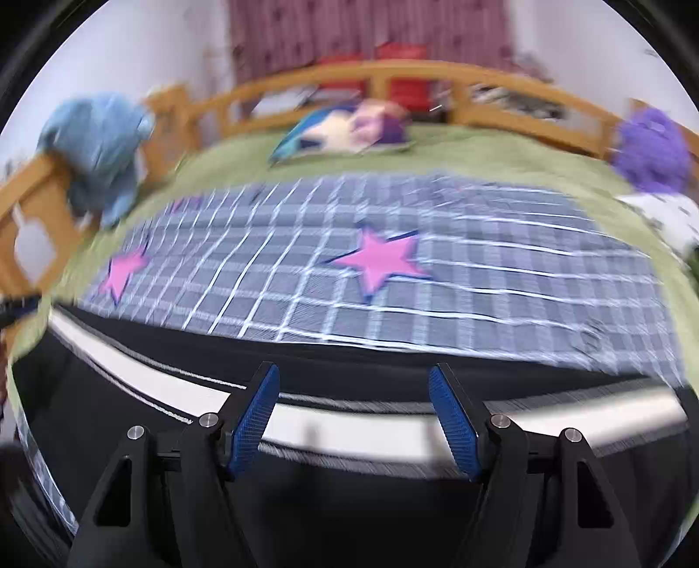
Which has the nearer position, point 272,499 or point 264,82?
point 272,499

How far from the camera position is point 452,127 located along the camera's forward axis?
0.735 m

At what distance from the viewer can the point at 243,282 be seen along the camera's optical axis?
0.995 ft

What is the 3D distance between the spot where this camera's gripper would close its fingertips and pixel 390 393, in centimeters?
6.1

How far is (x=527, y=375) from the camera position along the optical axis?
162 mm

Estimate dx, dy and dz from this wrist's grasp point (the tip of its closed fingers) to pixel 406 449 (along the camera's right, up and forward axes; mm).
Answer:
(33, -61, 23)

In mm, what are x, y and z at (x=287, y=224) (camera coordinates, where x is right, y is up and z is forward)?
(-96, 105, 371)

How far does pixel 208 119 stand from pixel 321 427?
1.324 metres

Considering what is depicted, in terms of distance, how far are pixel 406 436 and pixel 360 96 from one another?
187.7 cm

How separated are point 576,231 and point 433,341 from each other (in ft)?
1.003

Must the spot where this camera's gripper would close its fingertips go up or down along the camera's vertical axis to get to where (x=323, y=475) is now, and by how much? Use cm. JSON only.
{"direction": "down", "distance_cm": 8.0}

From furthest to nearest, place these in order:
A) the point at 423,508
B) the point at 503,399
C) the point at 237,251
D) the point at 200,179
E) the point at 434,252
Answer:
the point at 200,179
the point at 237,251
the point at 434,252
the point at 503,399
the point at 423,508

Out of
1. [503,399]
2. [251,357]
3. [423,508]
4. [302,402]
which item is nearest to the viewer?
[423,508]

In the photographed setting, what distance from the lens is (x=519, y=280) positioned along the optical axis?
0.265 meters

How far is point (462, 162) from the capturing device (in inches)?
21.13

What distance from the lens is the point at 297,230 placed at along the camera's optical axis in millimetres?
361

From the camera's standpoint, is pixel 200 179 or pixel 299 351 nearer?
pixel 299 351

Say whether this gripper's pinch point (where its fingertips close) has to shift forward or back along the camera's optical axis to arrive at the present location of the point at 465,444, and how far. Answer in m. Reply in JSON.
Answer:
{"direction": "back", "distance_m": 0.061}

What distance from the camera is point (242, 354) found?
0.213 m

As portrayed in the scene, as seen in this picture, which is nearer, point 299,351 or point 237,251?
point 299,351

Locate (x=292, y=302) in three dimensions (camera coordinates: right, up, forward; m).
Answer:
(-0.064, -0.004, 0.275)

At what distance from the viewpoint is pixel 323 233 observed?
348 mm

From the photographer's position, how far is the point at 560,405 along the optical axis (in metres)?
0.140

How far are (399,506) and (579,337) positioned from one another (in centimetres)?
23.3

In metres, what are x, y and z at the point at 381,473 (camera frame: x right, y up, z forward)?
(0.017, -0.112, 0.146)

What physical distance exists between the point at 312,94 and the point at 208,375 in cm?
209.2

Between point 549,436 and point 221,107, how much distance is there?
1258 mm
